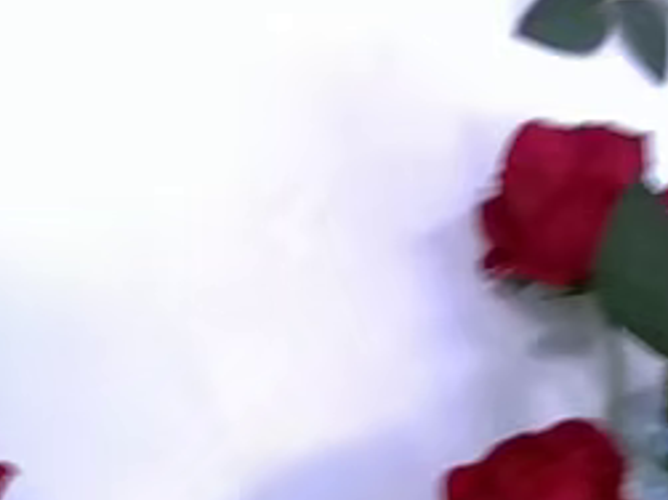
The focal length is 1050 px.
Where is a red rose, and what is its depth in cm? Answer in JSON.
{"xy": [554, 203], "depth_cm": 41.3}
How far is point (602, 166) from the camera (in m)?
0.411
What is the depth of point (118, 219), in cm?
38.0
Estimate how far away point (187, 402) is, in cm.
36.0
